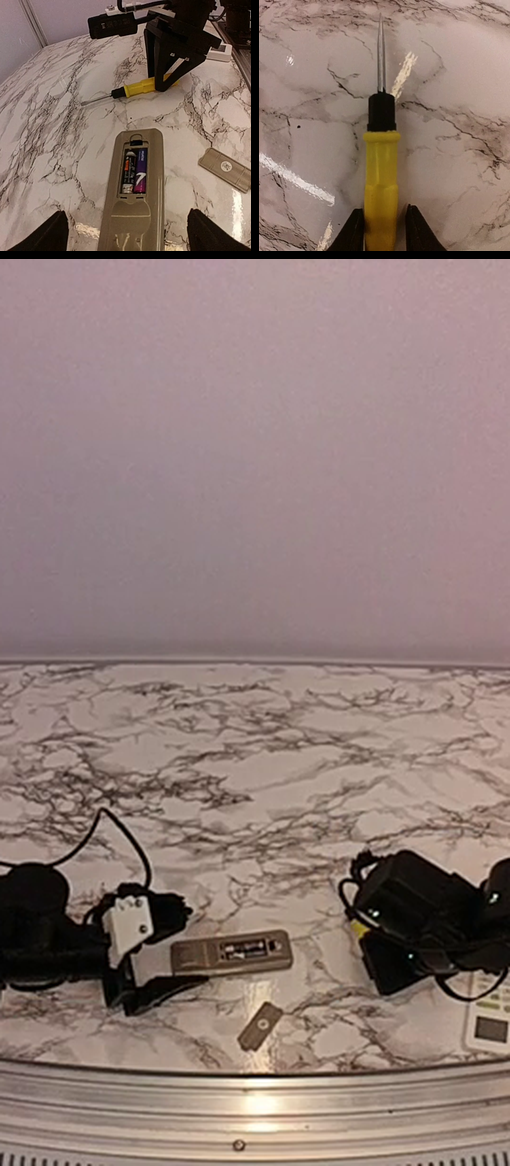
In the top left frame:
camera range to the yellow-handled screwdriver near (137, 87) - 9.6 inches
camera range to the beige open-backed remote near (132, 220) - 4.5 inches
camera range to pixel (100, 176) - 6.8 inches
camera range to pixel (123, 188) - 5.4 inches
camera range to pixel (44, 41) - 28.4 inches
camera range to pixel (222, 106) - 7.8 inches
